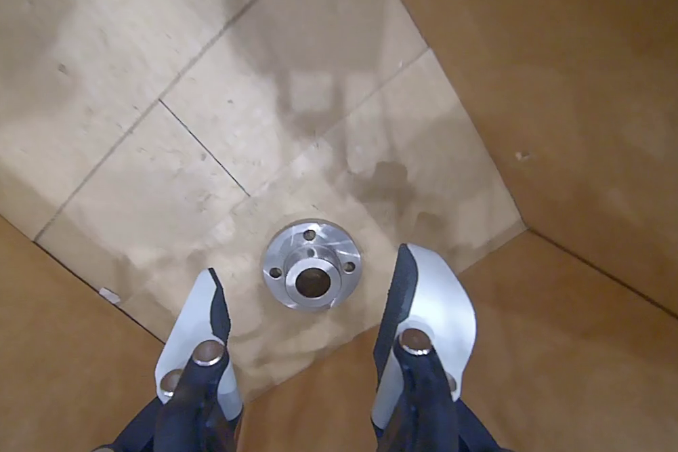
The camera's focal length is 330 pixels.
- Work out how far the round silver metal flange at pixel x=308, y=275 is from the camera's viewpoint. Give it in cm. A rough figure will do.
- From where the picture was taken, the round silver metal flange at pixel x=308, y=275 is about 19 centimetres away.
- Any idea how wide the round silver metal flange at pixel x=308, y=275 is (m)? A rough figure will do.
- The span of the round silver metal flange at pixel x=308, y=275 from edge to edge is 0.06 metres.
